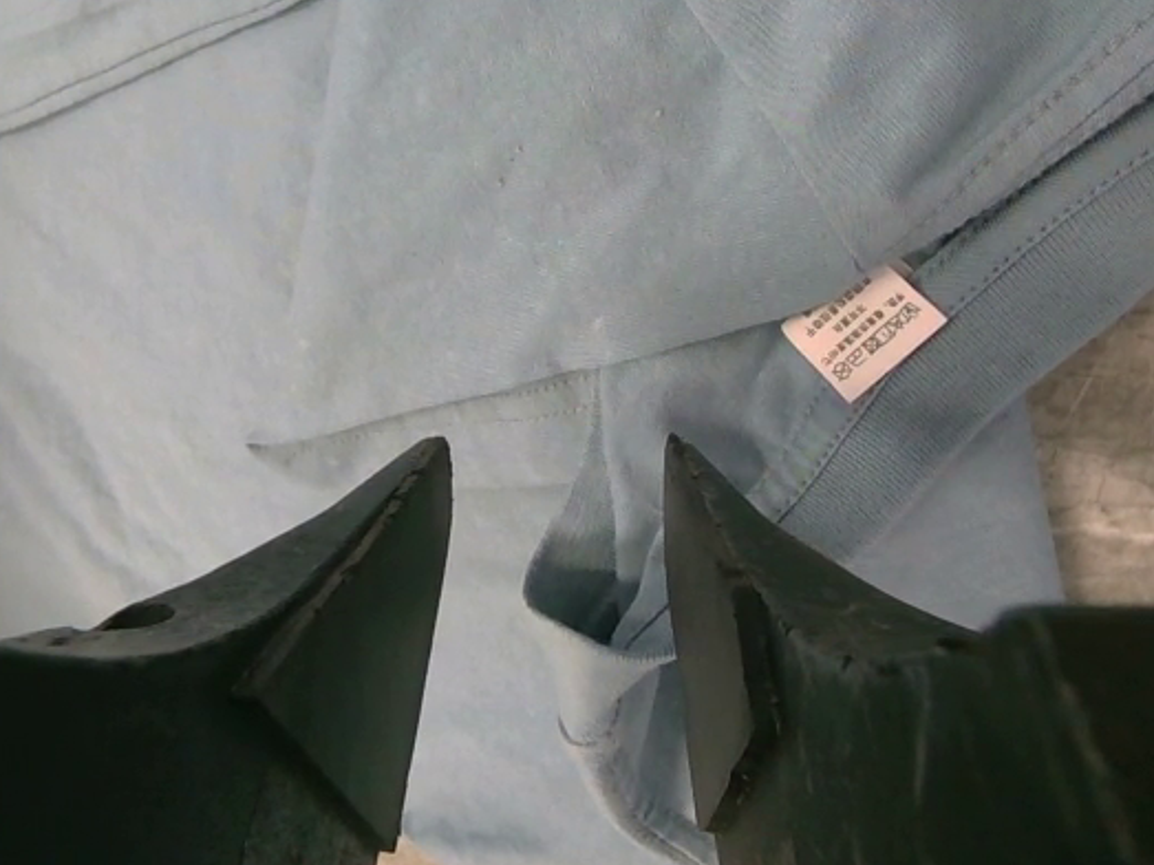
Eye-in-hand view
How big is the label along its longest side? In cm, please.
=> 2
teleop here, will the label fit between the pads at 3 cm open? Reply YES or NO.
=> YES
What's the as-the-crow-flies distance from the cloth at 294,155 to the label at 872,327? In cm, please.
=> 16
